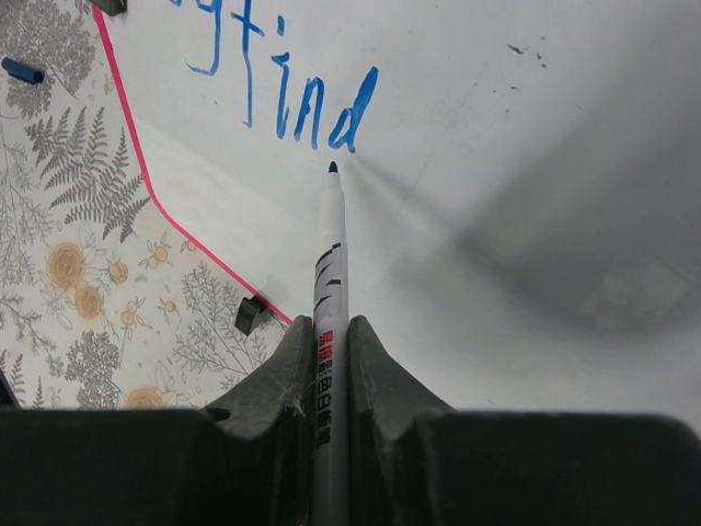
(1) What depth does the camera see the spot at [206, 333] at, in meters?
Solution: 0.362 meters
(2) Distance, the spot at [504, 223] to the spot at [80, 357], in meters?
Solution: 0.380 meters
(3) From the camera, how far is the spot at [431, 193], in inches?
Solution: 6.3 inches
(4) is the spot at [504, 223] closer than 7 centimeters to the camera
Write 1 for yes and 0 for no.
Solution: 0
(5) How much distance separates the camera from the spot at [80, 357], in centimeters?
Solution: 39.2 centimeters
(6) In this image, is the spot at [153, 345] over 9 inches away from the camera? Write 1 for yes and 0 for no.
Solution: 1
